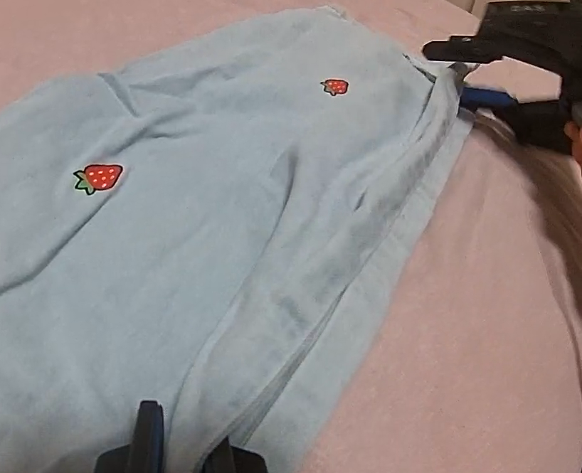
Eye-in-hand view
1. i need the depth for point [47, 58]
I need it in cm. Reply in plain English.
That's 20.9 cm.
2. quick q: point [418, 88] under 14 cm from the cam? Reply YES or NO.
NO
3. distance from camera to point [373, 319], in cm? Reply in plain English.
14.2 cm.
4. What distance separates point [516, 378] from the camera, in cm? Reply in plain English.
Close to 14.5 cm.
5. Which is the far one, point [124, 187] or point [337, 146]? Reply in plain English.
Point [337, 146] is farther.
6. Looking at this photo, what's the depth of point [411, 380], in cm? Reply in plain English.
Looks like 13.4 cm.
